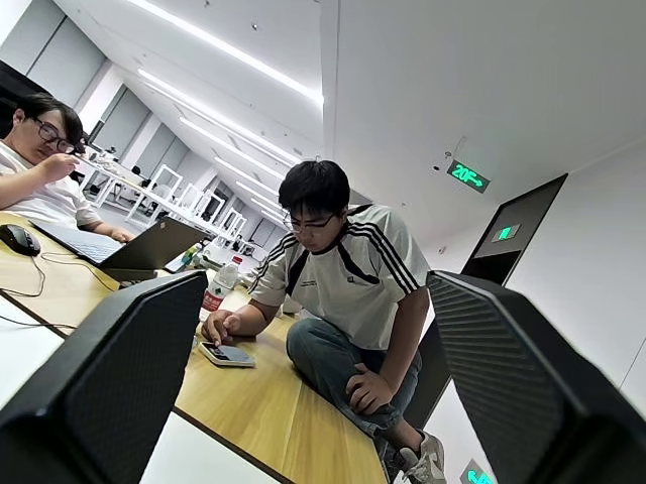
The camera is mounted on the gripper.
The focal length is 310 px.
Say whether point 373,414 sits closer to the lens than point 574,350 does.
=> no
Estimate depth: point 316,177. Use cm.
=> 86
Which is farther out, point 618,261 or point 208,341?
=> point 618,261
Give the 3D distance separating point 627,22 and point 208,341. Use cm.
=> 211
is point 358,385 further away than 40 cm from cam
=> yes
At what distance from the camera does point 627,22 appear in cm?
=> 128
